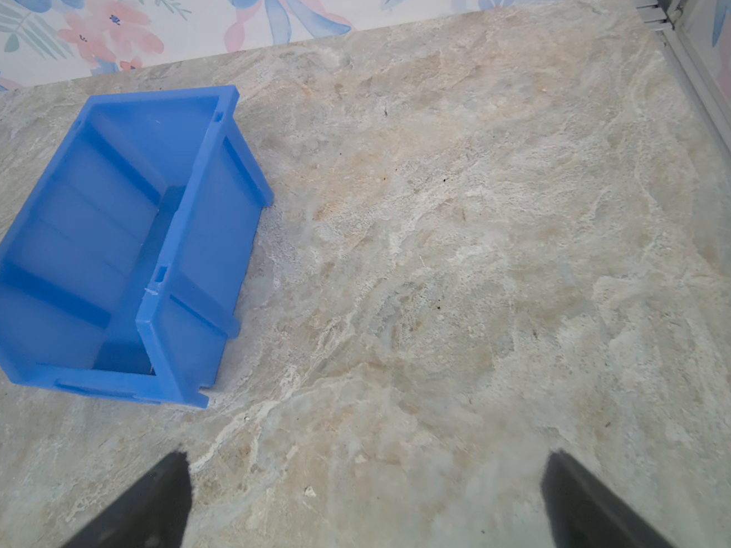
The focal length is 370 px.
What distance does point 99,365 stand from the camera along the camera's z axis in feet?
1.168

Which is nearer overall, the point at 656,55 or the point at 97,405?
the point at 97,405

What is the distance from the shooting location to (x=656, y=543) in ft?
0.213

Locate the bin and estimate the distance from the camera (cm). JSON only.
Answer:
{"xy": [207, 227], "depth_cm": 30.4}

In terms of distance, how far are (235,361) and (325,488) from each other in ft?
0.414

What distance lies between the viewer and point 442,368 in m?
0.304

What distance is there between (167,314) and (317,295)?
0.422ft

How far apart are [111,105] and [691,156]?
542 mm

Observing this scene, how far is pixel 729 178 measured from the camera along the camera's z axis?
1.072 ft

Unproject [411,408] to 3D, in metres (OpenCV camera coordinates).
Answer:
(0.035, 0.098, 0.296)

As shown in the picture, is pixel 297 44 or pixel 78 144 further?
pixel 297 44

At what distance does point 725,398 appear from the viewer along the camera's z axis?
262 millimetres

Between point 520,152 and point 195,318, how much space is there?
1.104ft

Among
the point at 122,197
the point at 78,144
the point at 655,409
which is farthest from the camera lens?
the point at 122,197

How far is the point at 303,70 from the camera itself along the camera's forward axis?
1.608ft

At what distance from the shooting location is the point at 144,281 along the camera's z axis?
388 mm

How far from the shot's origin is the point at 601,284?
1.014ft

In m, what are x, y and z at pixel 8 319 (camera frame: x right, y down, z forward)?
(-0.270, 0.032, 0.288)
